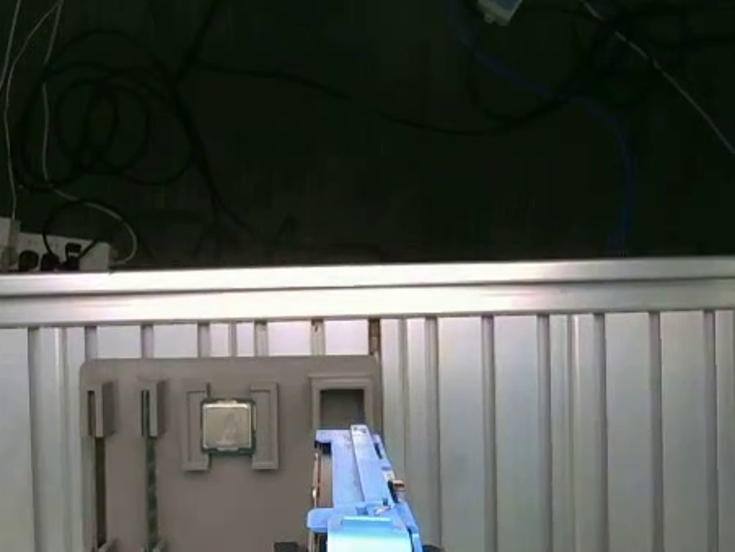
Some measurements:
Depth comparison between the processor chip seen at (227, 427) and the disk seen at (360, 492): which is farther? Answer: processor chip
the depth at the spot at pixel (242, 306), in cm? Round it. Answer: 45
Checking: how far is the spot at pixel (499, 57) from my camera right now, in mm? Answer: 1330
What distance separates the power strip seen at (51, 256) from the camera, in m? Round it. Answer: 1.21
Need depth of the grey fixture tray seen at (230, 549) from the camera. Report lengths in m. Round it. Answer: 0.43
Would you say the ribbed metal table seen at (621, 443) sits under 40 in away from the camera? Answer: Yep
